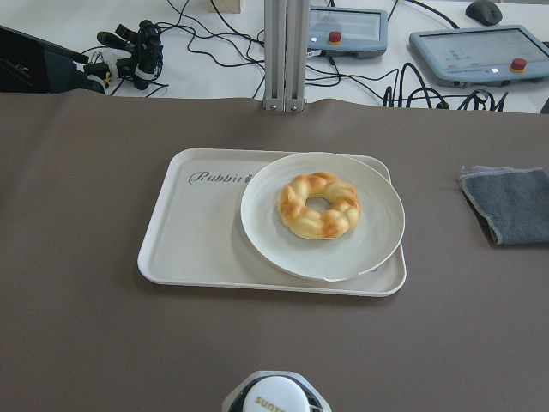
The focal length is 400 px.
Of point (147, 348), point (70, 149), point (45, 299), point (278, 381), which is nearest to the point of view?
point (278, 381)

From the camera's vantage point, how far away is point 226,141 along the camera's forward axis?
2.000 feet

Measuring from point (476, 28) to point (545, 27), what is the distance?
0.230m

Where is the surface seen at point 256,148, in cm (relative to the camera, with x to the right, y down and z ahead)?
(-2.8, -9.1, 60.0)

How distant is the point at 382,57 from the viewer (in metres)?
0.969

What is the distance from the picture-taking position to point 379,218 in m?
0.502

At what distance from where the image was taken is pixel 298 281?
17.77 inches

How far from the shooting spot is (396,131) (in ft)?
2.051

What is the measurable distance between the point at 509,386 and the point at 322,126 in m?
0.419

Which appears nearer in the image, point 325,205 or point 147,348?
point 147,348

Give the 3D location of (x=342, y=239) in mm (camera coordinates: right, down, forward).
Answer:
(82, 37, 486)

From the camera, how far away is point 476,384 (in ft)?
1.256

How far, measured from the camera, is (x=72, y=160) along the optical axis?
58.2 cm

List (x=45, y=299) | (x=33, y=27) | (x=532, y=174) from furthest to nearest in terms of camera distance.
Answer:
(x=33, y=27) > (x=532, y=174) > (x=45, y=299)

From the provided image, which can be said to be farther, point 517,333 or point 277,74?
point 277,74

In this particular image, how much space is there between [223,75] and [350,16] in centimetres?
38.8

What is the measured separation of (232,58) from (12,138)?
0.535 meters

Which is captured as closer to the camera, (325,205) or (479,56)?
(325,205)

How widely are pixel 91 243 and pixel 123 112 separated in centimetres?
26.3

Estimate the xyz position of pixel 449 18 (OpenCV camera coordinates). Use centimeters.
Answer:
(48.3, -52.4, 109.8)

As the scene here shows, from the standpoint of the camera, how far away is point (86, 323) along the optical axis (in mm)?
421

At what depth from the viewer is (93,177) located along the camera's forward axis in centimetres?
55.9

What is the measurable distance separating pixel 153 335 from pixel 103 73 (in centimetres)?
66.6
